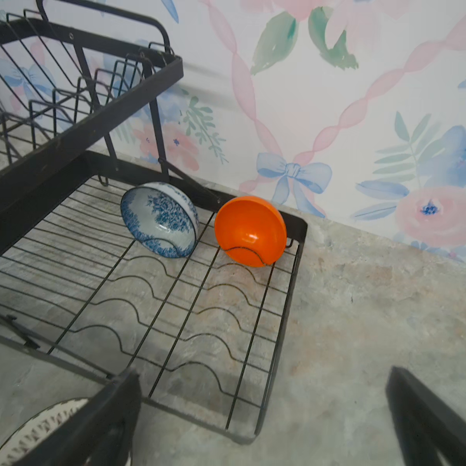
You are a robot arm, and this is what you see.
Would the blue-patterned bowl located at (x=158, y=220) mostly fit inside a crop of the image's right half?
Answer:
no
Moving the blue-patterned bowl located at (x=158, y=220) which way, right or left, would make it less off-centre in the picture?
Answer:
right
